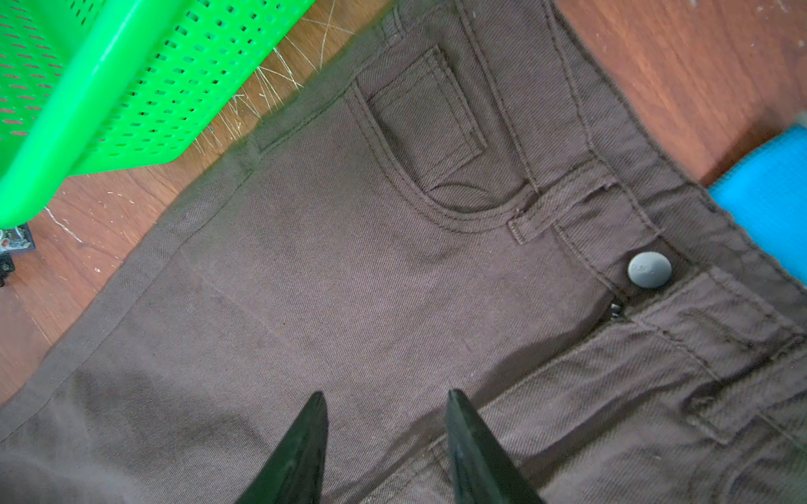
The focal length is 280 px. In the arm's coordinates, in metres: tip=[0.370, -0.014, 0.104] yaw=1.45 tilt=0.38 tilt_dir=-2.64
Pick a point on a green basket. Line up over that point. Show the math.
Green basket: at (87, 87)
Going straight down, the gripper lands at: (417, 308)
Offset right in the image: about -0.103 m
Offset up in the image: about 0.099 m
Image right, in the arm's axes = (cos(yaw), sin(yaw)) = (cos(1.45), sin(1.45)) = (0.121, 0.993)
Image up, in the arm's axes = (-sin(yaw), cos(yaw)) = (-0.993, 0.121)
Move = offset right * image right + offset up * image up = -0.103 * (0.121, 0.993) + 0.099 * (-0.993, 0.121) = (-0.111, -0.090) m
New position = tip + move = (0.370, -0.014) + (-0.111, -0.090) = (0.259, -0.104) m
Distance to move = sqrt((-0.111)^2 + (-0.090)^2) = 0.143 m
Lined up before moving (within 0.02 m)? 0.143 >= 0.02, so no
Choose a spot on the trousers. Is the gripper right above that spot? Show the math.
Trousers: at (349, 284)
Going straight down, the gripper lands at: (417, 308)
Offset right in the image: about -0.046 m
Offset up in the image: about 0.012 m
Image right, in the arm's axes = (cos(yaw), sin(yaw)) = (cos(1.45), sin(1.45)) = (0.121, 0.993)
Image up, in the arm's axes = (-sin(yaw), cos(yaw)) = (-0.993, 0.121)
Move = offset right * image right + offset up * image up = -0.046 * (0.121, 0.993) + 0.012 * (-0.993, 0.121) = (-0.017, -0.044) m
New position = tip + move = (0.370, -0.014) + (-0.017, -0.044) = (0.353, -0.058) m
Distance to move = sqrt((-0.017)^2 + (-0.044)^2) = 0.047 m
Lined up (within 0.02 m)? 0.047 >= 0.02, so no
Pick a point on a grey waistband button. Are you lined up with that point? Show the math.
Grey waistband button: at (650, 270)
Going straight down, the gripper lands at: (417, 308)
Offset right in the image: about 0.111 m
Offset up in the image: about 0.033 m
Image right, in the arm's axes = (cos(yaw), sin(yaw)) = (cos(1.45), sin(1.45)) = (0.121, 0.993)
Image up, in the arm's axes = (-sin(yaw), cos(yaw)) = (-0.993, 0.121)
Move = offset right * image right + offset up * image up = 0.111 * (0.121, 0.993) + 0.033 * (-0.993, 0.121) = (-0.019, 0.114) m
New position = tip + move = (0.370, -0.014) + (-0.019, 0.114) = (0.351, 0.100) m
Distance to move = sqrt((-0.019)^2 + 0.114^2) = 0.116 m
Lined up (within 0.02 m)? 0.116 >= 0.02, so no
